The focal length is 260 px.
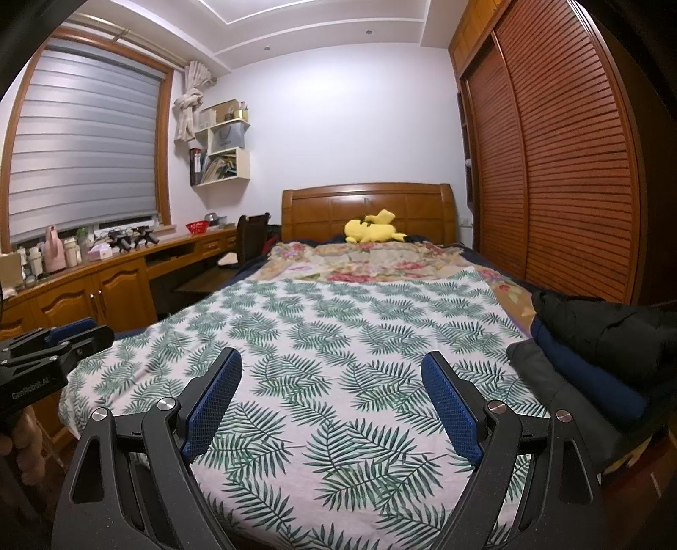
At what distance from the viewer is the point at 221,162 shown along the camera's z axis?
80.53 inches

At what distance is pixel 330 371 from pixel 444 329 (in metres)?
0.348

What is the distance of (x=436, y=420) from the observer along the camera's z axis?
1.144ft

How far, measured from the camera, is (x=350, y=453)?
0.306 m

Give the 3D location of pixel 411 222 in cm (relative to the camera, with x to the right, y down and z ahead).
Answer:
(63.7, -47.0, 199.9)

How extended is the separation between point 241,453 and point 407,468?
0.759 ft

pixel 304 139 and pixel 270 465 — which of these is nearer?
pixel 270 465

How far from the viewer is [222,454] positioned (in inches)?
11.54

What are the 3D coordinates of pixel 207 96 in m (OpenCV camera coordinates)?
(-1.345, -1.989, 2.047)

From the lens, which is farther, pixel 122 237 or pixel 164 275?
pixel 164 275

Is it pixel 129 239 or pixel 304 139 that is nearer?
pixel 129 239

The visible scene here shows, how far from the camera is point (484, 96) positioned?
113.0 centimetres

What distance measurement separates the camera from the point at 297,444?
1.072 feet

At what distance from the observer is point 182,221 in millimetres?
2016

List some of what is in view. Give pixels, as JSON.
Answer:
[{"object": "dark clothes", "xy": [593, 347]}]

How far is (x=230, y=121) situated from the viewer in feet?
6.202

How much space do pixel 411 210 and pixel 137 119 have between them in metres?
2.389

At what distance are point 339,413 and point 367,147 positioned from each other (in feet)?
7.061
